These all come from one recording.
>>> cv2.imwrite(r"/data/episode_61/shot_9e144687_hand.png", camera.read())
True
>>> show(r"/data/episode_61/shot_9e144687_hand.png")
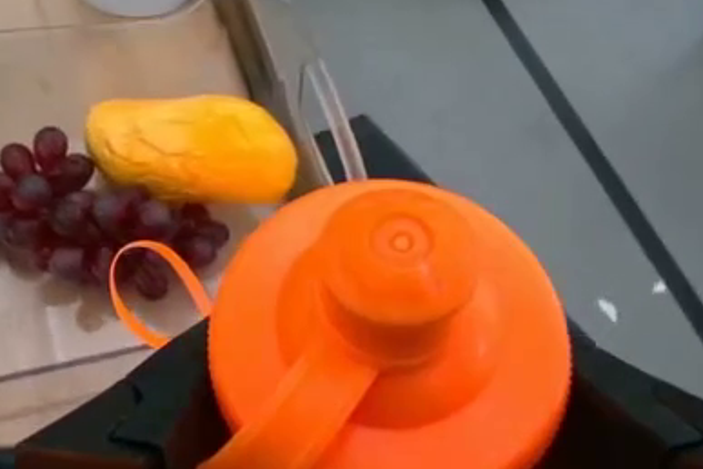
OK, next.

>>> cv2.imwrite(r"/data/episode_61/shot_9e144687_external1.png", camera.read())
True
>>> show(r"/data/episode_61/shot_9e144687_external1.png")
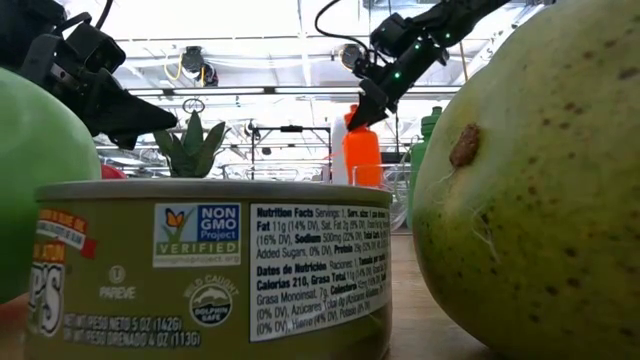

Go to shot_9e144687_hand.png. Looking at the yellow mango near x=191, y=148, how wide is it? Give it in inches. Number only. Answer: 2.1
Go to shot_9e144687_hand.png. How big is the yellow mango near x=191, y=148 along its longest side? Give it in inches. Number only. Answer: 4.3
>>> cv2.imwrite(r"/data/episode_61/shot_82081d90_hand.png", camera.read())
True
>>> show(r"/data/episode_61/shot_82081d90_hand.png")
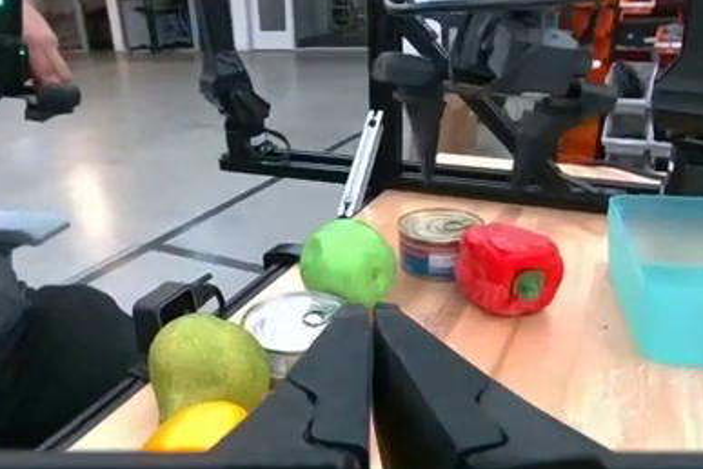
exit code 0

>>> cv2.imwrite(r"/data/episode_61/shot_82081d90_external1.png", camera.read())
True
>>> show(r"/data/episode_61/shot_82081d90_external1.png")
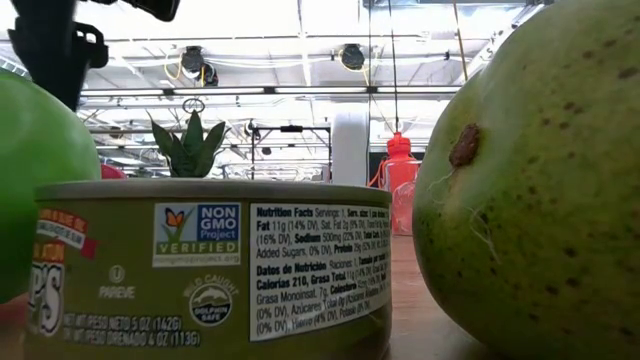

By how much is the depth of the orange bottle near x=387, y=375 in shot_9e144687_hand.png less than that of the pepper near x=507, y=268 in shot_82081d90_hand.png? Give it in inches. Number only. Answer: 15.9
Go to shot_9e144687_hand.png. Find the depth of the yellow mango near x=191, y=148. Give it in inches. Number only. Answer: 11.4
